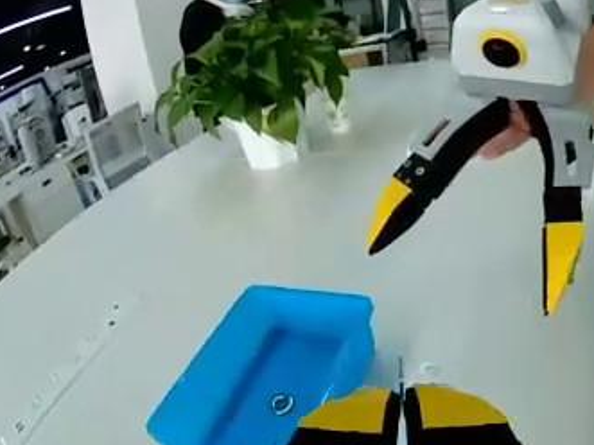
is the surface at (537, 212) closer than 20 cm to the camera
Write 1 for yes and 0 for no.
0
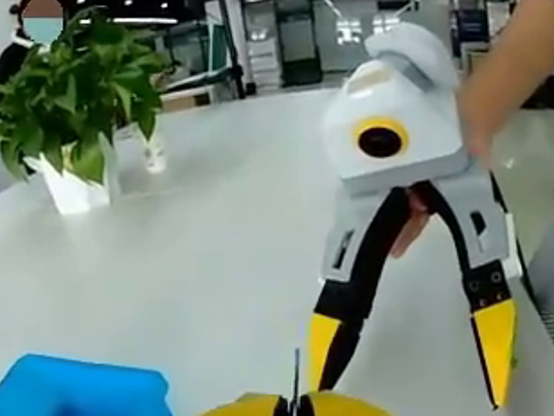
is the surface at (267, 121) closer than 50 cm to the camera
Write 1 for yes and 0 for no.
0
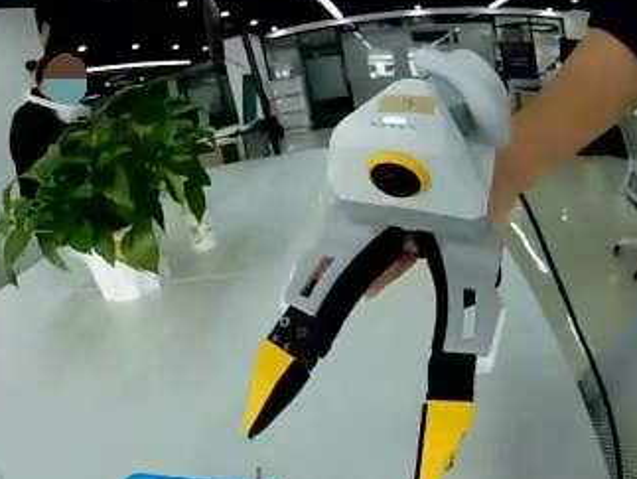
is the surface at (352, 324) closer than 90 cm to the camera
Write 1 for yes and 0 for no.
1
